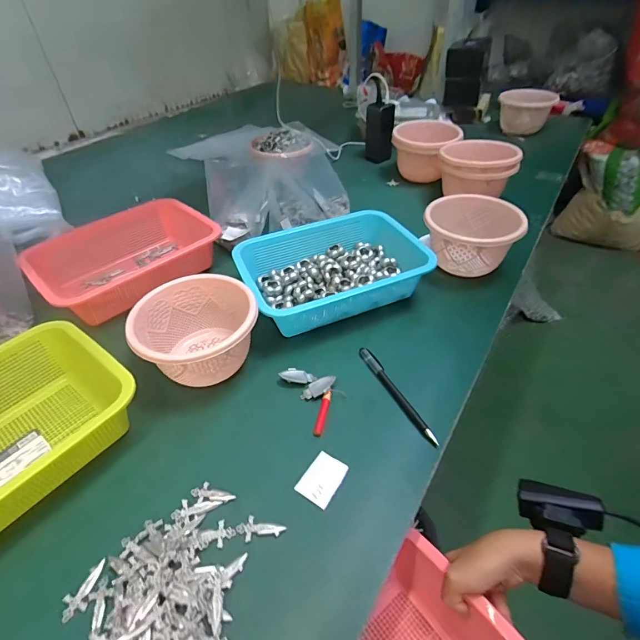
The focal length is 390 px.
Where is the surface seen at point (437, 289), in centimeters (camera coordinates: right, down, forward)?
(18.3, -4.7, 59.9)

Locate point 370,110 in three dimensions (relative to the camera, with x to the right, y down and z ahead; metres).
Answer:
(0.116, -0.486, 0.893)

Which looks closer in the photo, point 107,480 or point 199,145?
point 107,480

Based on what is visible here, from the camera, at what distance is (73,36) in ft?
5.333

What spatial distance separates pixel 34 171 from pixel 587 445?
5.448 feet

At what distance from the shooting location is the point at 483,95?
1115mm

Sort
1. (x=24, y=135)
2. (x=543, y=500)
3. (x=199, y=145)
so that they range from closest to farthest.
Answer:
1. (x=543, y=500)
2. (x=199, y=145)
3. (x=24, y=135)

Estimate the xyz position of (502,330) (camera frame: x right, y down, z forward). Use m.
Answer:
(0.702, 0.042, 1.484)

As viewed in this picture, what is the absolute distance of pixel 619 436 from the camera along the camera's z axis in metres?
1.177

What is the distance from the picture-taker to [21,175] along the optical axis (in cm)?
80.0

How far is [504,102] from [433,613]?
3.756 feet

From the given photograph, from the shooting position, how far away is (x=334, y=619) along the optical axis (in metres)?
0.417

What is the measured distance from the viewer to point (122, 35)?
1.758m

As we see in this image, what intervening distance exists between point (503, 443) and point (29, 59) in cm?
235.7

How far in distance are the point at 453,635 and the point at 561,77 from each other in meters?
2.104

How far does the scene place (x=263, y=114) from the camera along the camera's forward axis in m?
1.161

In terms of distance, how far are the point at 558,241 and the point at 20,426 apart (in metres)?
2.303

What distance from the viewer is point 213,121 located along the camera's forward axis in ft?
3.823

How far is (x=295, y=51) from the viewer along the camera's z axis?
2245 millimetres

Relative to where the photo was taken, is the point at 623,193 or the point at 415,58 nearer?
the point at 623,193

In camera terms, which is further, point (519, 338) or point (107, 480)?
point (519, 338)

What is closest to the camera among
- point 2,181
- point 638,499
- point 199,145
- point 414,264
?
point 414,264

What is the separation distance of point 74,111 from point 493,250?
2015mm
